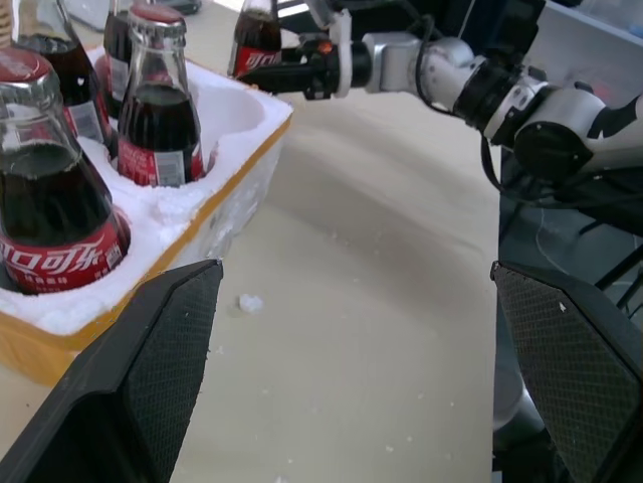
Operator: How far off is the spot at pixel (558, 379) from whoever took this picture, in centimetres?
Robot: Its depth is about 7.4 cm.
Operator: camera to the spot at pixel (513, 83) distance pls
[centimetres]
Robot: About 35.8 cm.
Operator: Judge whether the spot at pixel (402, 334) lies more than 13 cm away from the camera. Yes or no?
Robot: Yes
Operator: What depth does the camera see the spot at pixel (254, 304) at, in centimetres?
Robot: Its depth is about 30.3 cm.
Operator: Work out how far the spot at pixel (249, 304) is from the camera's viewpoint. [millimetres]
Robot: That's 301 mm.
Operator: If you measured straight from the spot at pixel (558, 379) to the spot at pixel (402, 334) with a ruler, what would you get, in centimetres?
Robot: Straight line: 25.4 cm.
